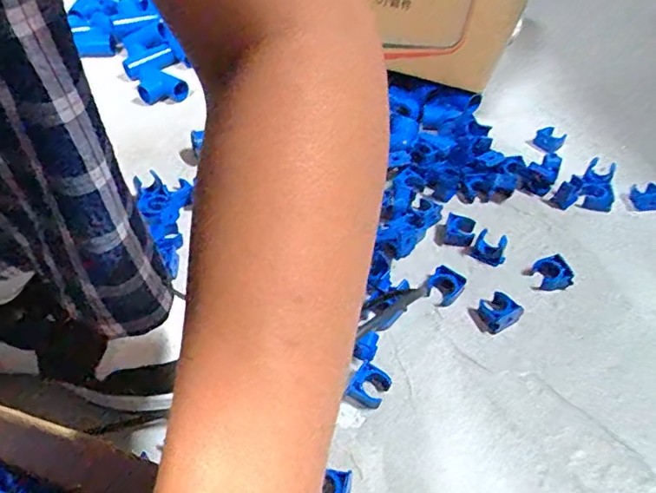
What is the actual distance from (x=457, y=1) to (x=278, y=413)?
19.00 inches

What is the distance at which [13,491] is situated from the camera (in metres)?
0.31

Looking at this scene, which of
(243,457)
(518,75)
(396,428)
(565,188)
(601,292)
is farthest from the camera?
(518,75)

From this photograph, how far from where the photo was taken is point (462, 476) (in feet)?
1.17

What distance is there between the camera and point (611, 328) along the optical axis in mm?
439

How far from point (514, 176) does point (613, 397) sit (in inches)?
9.20

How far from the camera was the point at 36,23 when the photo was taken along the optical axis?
154 millimetres

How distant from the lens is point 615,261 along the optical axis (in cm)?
49.1

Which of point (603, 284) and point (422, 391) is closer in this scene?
point (422, 391)

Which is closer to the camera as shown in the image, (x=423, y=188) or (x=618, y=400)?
(x=618, y=400)

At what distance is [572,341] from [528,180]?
0.18 meters

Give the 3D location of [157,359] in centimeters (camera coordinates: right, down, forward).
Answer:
(-11.6, 7.7, 36.3)

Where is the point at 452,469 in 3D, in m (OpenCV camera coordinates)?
(0.084, 0.150, 0.361)

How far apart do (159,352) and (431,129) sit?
1.259 ft

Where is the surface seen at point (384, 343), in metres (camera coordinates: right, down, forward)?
(0.045, 0.076, 0.422)

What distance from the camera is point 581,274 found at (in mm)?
476

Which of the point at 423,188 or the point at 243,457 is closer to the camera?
the point at 243,457

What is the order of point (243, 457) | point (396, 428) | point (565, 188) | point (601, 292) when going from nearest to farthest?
point (243, 457) < point (396, 428) < point (601, 292) < point (565, 188)

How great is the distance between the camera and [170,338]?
36.2cm

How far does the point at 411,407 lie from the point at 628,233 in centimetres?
28.7

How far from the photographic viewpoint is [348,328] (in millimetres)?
166

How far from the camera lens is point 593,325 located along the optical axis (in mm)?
442

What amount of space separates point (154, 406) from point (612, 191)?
448mm
